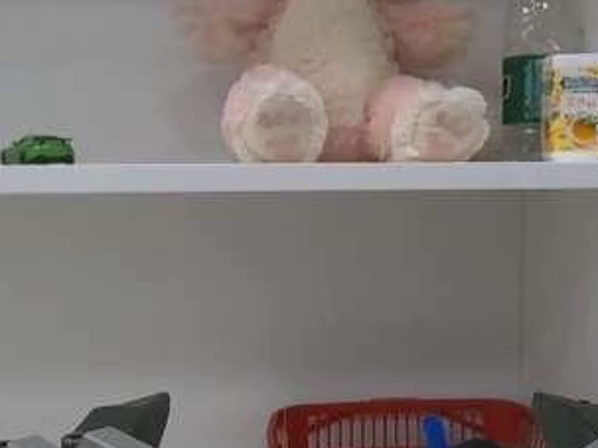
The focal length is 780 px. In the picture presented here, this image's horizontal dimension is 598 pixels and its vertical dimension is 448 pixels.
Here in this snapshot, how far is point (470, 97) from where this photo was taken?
0.555 meters

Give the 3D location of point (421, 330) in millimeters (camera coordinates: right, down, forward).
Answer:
(122, 107, 773)

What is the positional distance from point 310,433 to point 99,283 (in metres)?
0.250

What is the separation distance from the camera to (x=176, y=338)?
75.9 centimetres

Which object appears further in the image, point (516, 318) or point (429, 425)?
point (516, 318)

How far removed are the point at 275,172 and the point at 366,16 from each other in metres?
0.200

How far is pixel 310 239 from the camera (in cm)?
76.1

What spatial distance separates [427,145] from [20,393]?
466 millimetres

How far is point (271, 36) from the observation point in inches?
25.25

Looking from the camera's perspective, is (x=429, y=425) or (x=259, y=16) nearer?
(x=429, y=425)

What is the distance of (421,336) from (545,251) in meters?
0.150

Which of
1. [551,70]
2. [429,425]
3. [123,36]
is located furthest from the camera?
[123,36]

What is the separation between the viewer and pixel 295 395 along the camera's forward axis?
76.9 centimetres

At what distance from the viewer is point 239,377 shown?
76.5cm

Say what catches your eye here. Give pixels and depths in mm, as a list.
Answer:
- tiny green toy car (38, 149): 589 mm
- red basket (401, 439): 764 mm

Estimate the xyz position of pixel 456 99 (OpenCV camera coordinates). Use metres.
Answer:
(0.112, -0.088, 0.552)

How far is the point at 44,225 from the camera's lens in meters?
0.745

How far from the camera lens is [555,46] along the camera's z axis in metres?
0.612
